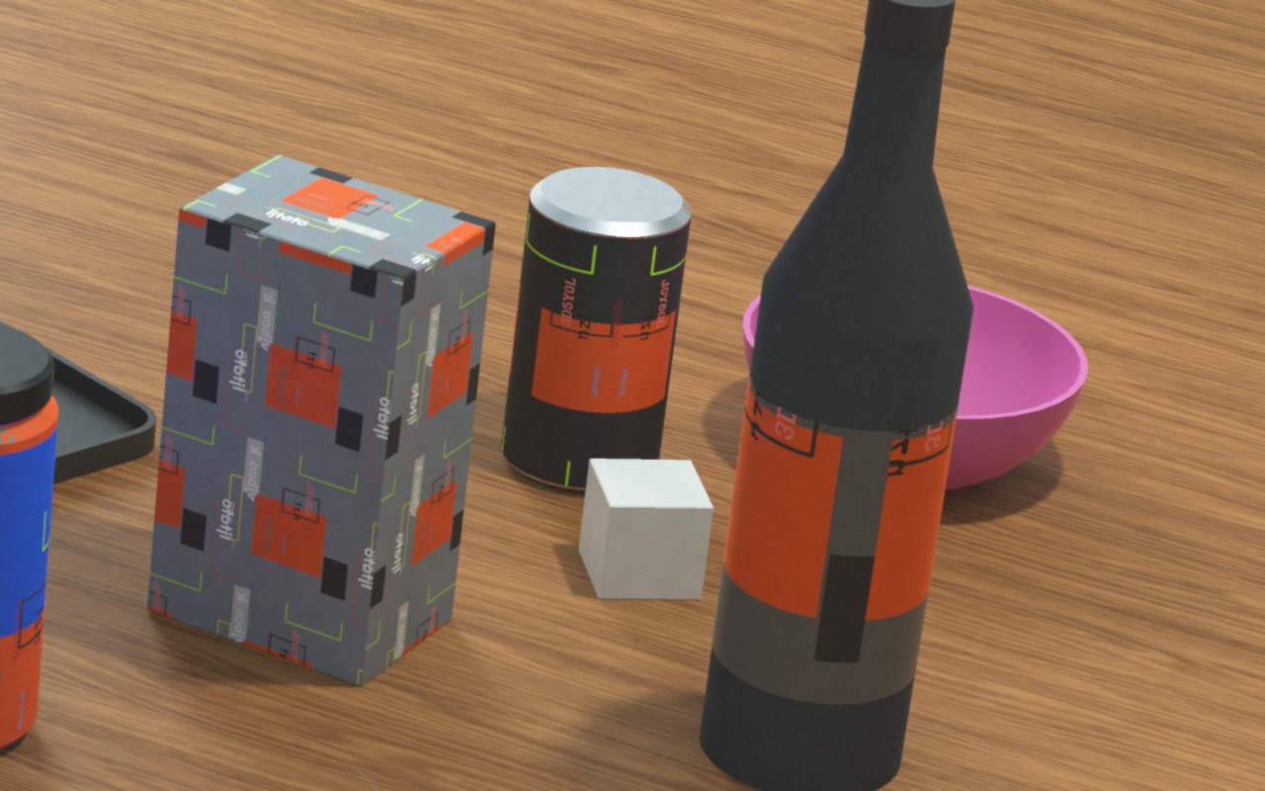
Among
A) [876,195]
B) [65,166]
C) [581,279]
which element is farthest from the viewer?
[65,166]

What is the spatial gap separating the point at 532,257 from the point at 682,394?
0.508ft

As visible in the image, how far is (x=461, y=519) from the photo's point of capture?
1.76m

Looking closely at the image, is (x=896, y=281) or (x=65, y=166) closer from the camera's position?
(x=896, y=281)

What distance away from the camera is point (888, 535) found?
5.383 ft

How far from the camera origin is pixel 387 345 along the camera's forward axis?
1.66 m

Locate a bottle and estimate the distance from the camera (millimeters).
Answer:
[845, 445], 1622 millimeters

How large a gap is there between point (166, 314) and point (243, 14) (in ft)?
1.25

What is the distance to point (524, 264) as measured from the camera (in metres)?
1.87

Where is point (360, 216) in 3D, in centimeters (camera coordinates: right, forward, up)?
(-10.1, 169.6, 6.6)

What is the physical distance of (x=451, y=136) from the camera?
2232 mm

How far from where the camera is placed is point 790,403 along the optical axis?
63.97 inches

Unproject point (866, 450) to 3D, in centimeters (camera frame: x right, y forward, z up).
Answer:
(8.3, 162.3, -1.9)

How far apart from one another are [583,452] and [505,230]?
278 mm

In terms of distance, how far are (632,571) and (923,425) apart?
0.21m

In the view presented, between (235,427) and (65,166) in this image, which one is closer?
(235,427)

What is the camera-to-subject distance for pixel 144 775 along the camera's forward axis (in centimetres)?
164.2

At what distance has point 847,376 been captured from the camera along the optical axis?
1611 mm

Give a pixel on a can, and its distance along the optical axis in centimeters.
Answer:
(594, 323), 185.3 centimeters
